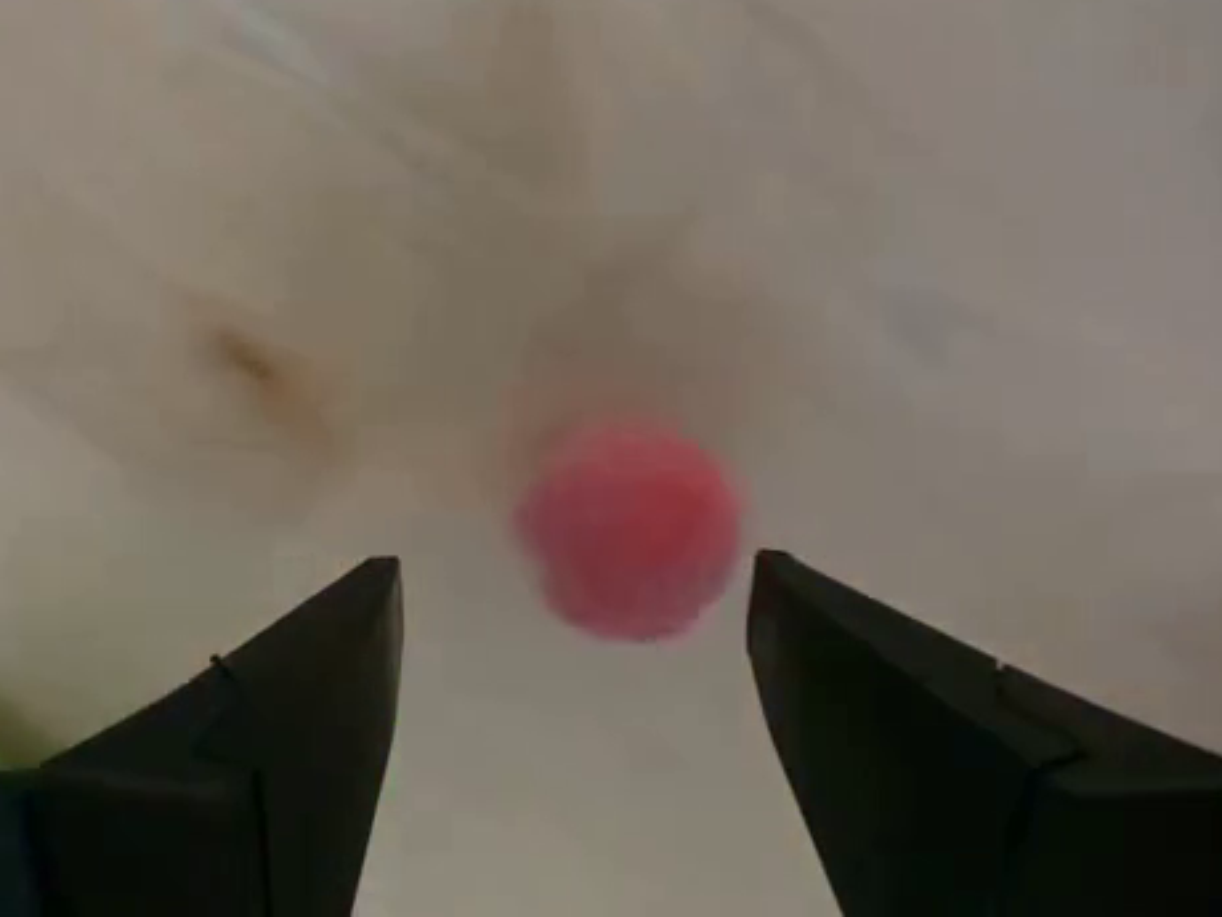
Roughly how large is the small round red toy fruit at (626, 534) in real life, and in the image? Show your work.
Real size ≈ 3.7 cm
Edges: (580, 628), (677, 433)
Size in the image = sqrt((677 - 580)^2 + (628 - 433)^2) = 218 px
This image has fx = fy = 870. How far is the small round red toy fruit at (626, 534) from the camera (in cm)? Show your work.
Depth = focal length * real size / size in the image = 870 * 3.7 / 218 = 14.8 cm
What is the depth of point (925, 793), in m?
0.07
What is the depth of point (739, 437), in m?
0.14
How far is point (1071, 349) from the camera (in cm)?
13.5
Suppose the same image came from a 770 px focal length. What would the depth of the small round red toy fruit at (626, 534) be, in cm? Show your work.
Depth = focal length * real size / size in the image = 770 * 3.7 / 218 = 13.1 cm
